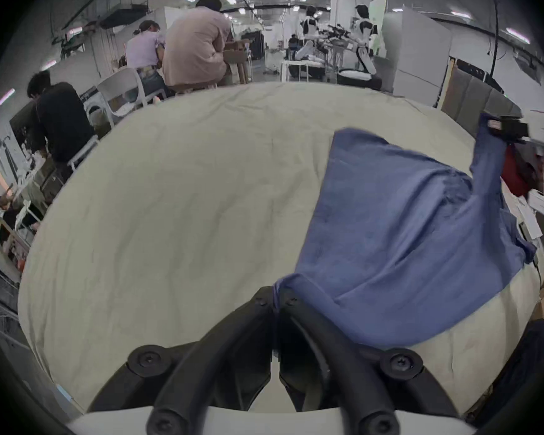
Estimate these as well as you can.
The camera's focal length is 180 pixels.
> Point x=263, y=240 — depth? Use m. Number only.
0.201
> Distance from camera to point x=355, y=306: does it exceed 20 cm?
No.
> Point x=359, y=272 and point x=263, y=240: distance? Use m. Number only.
0.109
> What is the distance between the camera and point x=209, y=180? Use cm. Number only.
26.6
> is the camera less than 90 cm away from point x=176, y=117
Yes.
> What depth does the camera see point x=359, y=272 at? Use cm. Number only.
16.1
